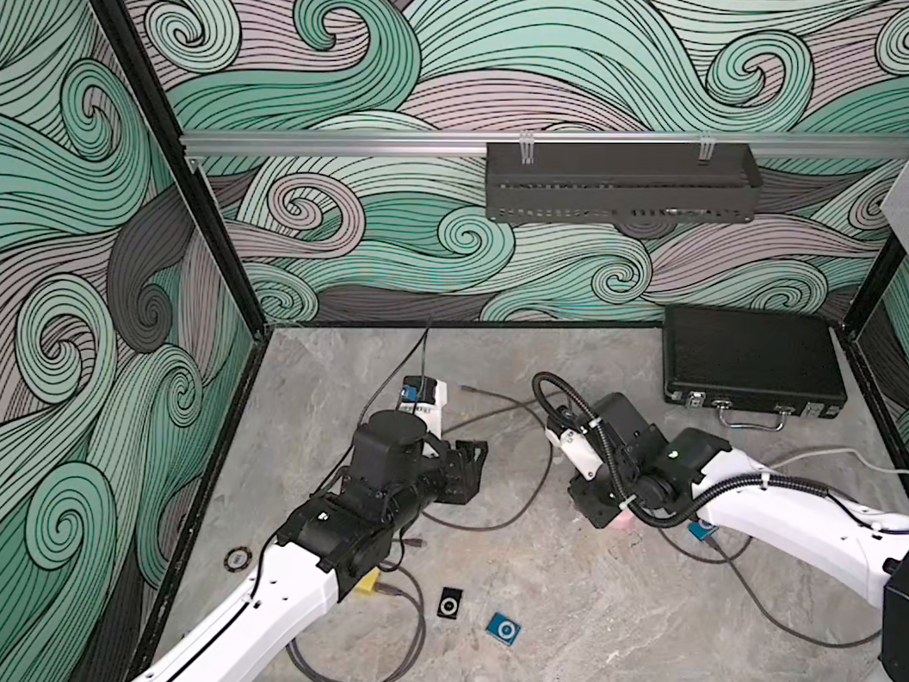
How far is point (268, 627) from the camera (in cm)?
48.0
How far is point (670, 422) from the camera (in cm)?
109.6
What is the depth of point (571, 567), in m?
0.922
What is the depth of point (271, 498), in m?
0.996
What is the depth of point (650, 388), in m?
1.154
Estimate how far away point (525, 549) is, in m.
0.944
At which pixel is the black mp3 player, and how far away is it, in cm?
(451, 598), 87.7 cm
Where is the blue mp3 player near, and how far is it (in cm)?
(506, 630), 84.9 cm
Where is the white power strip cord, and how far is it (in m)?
(887, 471), 1.026 m
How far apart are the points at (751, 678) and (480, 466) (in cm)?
45.9
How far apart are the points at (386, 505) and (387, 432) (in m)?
0.068
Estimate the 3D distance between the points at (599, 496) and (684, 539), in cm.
26.8
